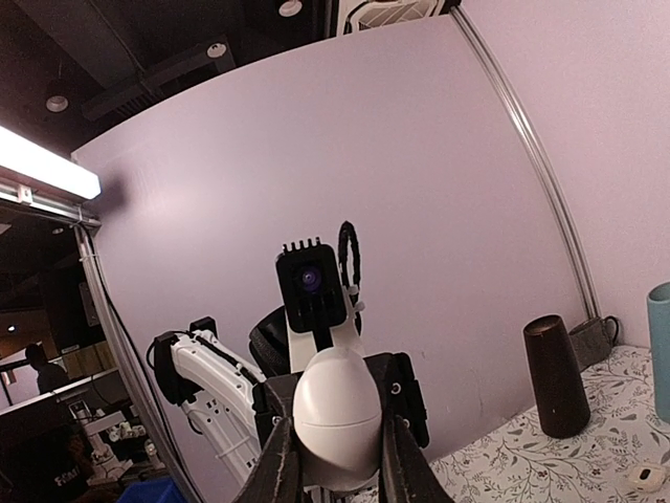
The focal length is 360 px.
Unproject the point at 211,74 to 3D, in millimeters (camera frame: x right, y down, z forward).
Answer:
(-1045, -1470, 2638)

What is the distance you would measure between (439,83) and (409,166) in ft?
0.761

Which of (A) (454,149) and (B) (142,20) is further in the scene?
(B) (142,20)

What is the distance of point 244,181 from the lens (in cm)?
70.4

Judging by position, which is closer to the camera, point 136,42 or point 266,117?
point 266,117

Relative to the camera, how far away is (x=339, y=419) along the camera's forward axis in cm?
7.9

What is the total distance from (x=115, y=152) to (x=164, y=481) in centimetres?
75.4

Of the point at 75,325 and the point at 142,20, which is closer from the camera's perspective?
the point at 75,325

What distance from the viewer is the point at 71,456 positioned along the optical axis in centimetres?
105.9

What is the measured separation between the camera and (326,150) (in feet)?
2.363

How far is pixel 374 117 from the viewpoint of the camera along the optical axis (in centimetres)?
73.3

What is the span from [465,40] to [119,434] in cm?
161.6

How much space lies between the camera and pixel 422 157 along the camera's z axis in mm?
733

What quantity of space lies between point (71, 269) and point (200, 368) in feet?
1.960

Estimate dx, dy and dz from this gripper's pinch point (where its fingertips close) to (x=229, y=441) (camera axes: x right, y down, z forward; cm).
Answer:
(-15.2, 21.8, 34.7)

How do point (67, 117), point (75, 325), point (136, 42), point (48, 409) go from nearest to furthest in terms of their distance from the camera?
point (48, 409), point (75, 325), point (136, 42), point (67, 117)

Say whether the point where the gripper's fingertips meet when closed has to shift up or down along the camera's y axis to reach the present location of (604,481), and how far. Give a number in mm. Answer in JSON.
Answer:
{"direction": "down", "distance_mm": 275}

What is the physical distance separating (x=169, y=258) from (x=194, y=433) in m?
0.372

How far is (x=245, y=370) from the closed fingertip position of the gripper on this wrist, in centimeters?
33.0

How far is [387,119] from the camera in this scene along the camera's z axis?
73.5cm

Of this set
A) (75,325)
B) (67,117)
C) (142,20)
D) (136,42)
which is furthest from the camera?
(67,117)

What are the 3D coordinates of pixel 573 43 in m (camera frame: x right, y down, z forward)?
(0.454, -0.395, 0.501)

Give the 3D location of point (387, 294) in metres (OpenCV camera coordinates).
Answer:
(0.103, 0.089, 0.703)

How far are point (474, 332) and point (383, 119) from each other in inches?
19.50

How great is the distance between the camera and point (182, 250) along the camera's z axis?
68.4 centimetres

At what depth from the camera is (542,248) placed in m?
0.735

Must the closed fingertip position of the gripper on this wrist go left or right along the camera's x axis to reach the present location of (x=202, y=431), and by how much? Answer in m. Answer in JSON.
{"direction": "left", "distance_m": 0.196}
